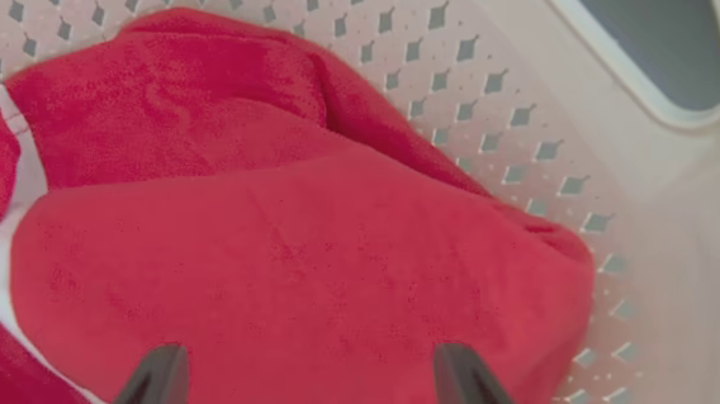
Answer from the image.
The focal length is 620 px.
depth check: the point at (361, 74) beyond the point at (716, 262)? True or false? True
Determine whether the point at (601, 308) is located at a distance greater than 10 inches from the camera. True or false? False
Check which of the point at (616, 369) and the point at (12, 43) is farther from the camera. The point at (12, 43)
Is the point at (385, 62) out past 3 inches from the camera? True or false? True
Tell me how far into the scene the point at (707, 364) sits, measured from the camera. 5.3 inches
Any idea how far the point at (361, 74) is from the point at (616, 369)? 4.3 inches
